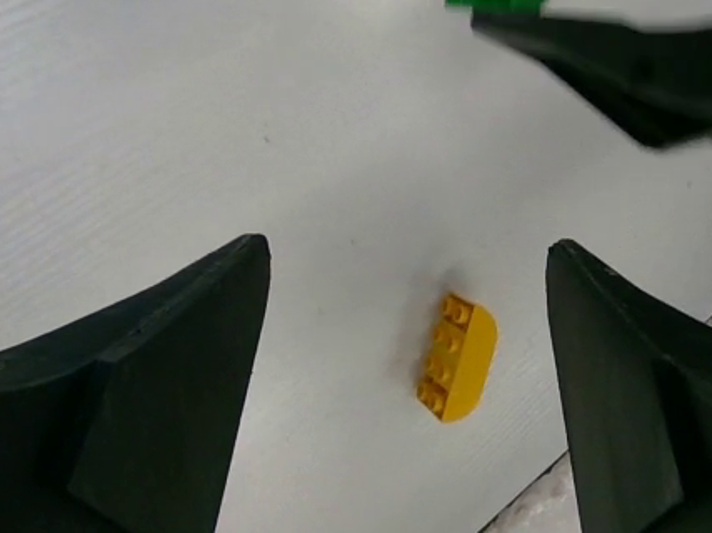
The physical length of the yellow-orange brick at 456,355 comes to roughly 64 millimetres.
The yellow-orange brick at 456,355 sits 341 millimetres from the camera.
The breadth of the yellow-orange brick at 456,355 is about 36 millimetres.
